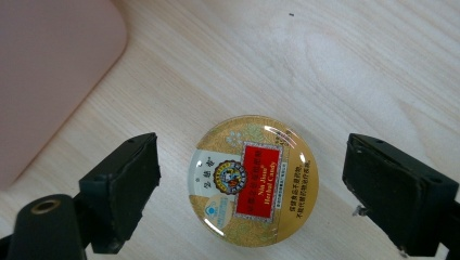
How far from the camera would you say the tin is (metres)? Digits only.
=> 0.126
Let's figure out how wide the tin is. [metres] Digits only.
=> 0.069
